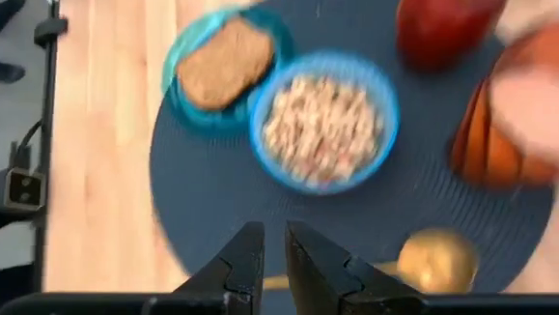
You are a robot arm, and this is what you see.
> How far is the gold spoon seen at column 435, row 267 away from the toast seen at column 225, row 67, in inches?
11.3 inches
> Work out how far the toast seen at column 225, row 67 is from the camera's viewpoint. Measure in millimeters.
357 millimeters
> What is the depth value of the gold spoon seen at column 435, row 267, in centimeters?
25.2 centimeters
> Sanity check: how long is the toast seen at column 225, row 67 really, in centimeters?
11.6 centimeters
